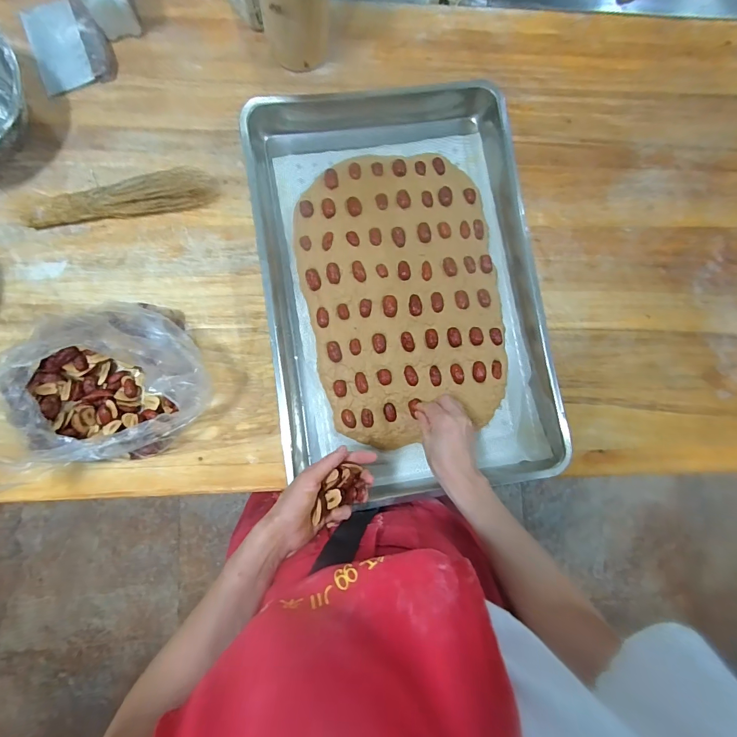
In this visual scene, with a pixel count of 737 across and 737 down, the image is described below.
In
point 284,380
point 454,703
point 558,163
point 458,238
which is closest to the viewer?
point 454,703

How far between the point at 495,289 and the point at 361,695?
517 mm

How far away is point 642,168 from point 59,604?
206.8 centimetres

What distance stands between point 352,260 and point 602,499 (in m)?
1.41

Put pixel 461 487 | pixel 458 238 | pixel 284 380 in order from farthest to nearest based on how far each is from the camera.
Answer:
pixel 458 238 → pixel 284 380 → pixel 461 487

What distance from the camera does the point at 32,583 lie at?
4.342ft

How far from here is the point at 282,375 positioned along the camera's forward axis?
0.51 m

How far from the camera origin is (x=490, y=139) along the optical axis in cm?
59.4

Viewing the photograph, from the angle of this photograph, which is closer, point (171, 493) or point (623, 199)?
point (171, 493)

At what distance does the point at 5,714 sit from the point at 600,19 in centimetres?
257.5

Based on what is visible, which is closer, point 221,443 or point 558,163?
point 221,443

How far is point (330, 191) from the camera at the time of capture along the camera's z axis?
565mm

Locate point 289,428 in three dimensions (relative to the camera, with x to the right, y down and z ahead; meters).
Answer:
(-0.107, 0.081, 0.509)

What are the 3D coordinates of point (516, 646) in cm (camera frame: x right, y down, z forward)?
(10.0, 18.9, 25.6)

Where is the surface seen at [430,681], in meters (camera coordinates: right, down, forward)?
(0.037, 0.190, 0.228)

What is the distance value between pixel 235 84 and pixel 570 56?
587mm

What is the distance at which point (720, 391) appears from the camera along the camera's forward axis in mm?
619

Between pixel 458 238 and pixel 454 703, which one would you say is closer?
pixel 454 703

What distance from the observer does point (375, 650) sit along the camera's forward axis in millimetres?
251

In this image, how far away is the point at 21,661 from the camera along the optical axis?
1310mm

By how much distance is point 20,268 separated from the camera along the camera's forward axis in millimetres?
551

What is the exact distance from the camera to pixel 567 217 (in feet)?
2.06

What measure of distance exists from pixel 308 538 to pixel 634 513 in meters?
1.48
